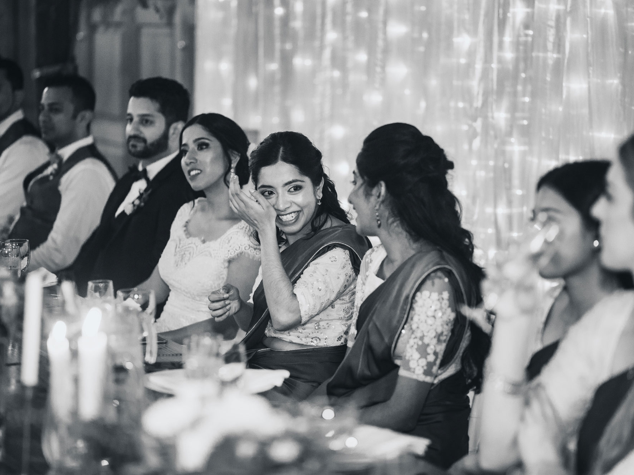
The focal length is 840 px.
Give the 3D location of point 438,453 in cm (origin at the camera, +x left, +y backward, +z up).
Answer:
(-31, -217, -56)

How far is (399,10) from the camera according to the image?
14.5ft

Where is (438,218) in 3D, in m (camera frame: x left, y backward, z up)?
(-0.33, -2.29, 0.05)

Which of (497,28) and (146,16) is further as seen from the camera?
(146,16)

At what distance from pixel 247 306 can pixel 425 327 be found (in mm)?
889

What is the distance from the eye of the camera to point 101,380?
4.30 feet

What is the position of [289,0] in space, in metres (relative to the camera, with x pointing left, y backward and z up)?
(0.17, -5.35, 1.51)

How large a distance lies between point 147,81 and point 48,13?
3.45 m

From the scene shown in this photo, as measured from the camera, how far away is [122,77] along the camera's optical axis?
21.9ft

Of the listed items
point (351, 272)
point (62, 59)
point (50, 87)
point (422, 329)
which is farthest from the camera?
point (62, 59)

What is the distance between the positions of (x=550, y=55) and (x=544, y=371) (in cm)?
216

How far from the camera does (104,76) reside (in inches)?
268

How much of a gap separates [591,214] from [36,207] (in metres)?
3.51

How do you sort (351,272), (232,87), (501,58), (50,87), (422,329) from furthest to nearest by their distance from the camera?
(232,87) > (50,87) > (501,58) > (351,272) > (422,329)

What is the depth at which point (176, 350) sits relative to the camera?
7.97 ft

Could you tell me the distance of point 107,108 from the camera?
22.4 feet

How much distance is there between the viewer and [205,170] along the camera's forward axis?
129 inches

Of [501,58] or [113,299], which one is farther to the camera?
[501,58]

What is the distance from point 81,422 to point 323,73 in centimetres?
398

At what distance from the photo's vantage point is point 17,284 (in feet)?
6.01

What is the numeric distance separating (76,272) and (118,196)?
43 centimetres

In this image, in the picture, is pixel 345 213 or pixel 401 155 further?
pixel 345 213

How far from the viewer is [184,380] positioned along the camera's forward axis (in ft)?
5.75
